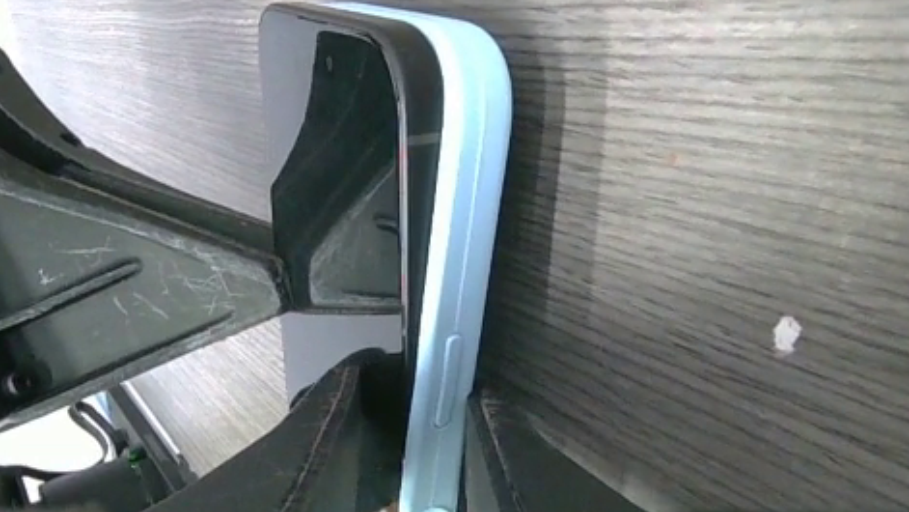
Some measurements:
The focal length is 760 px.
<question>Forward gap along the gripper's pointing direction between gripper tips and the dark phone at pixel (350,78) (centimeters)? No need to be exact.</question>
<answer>3 centimetres</answer>
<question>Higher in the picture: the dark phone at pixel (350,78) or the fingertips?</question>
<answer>the dark phone at pixel (350,78)</answer>
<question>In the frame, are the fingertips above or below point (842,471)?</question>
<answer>above</answer>
